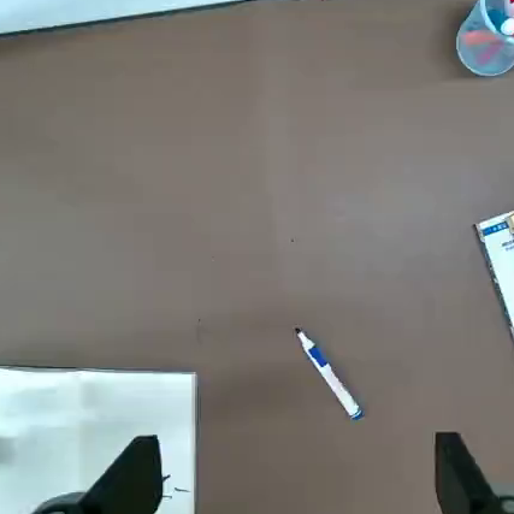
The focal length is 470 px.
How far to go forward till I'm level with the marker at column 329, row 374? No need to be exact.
Roughly 42 cm ahead of the tips.

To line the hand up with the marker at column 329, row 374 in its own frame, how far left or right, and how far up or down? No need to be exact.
Move 1 cm to the right and 12 cm down.

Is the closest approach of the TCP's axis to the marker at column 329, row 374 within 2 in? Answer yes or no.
No.

